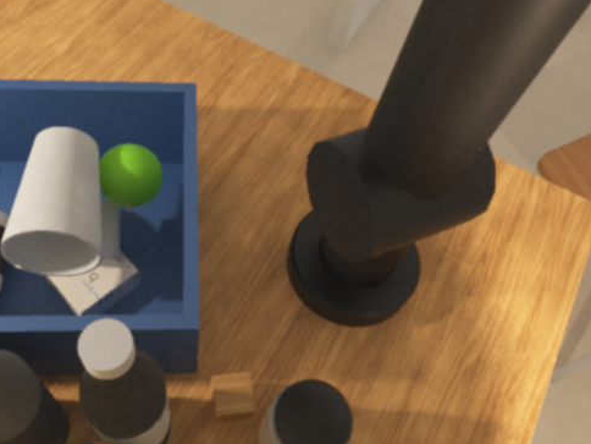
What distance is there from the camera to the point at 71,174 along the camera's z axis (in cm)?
45.2

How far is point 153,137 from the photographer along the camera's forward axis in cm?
60.6

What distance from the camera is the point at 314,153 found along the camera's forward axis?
1.545ft

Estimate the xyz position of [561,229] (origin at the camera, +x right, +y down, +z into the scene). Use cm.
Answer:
(30.4, 0.9, 69.2)

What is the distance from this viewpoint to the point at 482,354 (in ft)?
1.943

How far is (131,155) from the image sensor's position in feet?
1.643

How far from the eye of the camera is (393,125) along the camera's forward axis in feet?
1.278

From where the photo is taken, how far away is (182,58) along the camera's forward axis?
0.743 meters

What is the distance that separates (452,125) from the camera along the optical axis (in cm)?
36.3

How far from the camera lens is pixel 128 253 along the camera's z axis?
57.9 cm
